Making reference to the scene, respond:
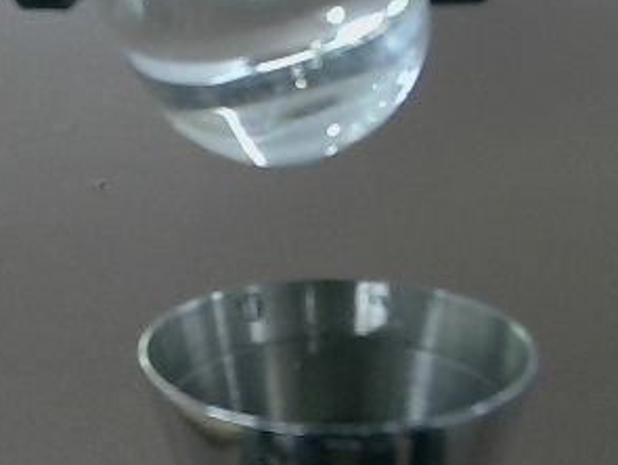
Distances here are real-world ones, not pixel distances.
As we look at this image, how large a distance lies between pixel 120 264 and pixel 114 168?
6.7cm

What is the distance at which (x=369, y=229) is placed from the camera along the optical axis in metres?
0.408

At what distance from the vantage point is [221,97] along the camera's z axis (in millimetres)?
115

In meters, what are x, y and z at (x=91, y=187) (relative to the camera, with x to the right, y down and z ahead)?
(-0.100, -0.021, 0.442)

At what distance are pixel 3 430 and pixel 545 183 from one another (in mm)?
241

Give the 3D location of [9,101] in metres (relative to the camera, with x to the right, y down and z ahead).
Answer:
(-0.158, -0.069, 0.502)

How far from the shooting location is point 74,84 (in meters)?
0.510

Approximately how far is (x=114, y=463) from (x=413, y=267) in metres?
0.138

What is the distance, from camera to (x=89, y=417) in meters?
0.343

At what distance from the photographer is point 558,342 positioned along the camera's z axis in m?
0.357

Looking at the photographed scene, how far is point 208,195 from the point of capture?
432 mm

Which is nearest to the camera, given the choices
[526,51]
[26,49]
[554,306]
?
[554,306]

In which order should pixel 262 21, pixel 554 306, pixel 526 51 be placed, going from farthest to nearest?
pixel 526 51
pixel 554 306
pixel 262 21

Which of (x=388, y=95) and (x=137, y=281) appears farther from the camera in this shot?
(x=137, y=281)

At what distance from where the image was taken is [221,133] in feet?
0.396

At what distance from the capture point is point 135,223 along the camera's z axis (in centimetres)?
42.1

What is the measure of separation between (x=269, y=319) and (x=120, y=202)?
298 mm

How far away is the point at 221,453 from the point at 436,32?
44.0cm

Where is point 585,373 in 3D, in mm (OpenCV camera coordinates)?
(95, 48, 346)

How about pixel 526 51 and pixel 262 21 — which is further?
pixel 526 51

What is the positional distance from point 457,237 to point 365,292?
0.259 meters

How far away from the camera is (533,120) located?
0.457 m
